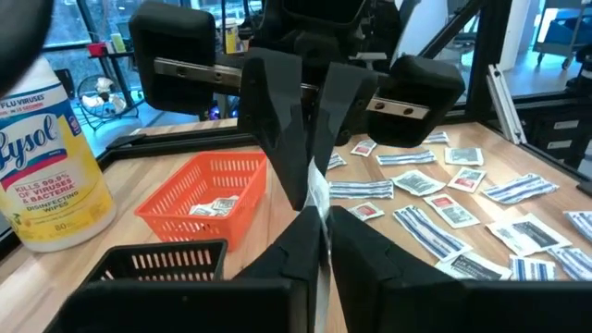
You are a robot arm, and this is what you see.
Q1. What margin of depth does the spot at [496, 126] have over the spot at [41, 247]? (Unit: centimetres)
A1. Approx. 19.3 centimetres

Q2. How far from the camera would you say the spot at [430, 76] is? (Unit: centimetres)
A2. Approx. 17.4 centimetres

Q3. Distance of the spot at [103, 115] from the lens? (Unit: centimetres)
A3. Approx. 354.7 centimetres

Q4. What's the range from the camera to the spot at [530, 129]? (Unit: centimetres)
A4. Approx. 58.0 centimetres

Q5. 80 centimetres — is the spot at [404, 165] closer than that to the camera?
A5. Yep

